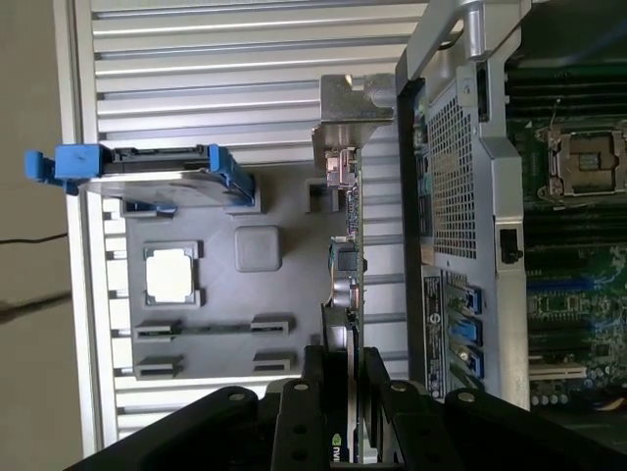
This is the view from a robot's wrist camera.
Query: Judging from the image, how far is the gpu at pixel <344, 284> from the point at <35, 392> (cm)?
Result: 144.2 cm
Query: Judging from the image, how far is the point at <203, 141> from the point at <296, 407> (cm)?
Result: 33.6 cm
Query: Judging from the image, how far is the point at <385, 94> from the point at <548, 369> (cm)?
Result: 30.3 cm
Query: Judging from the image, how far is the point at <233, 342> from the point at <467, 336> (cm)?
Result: 22.6 cm
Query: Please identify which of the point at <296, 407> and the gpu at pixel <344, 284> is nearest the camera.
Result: The point at <296, 407>
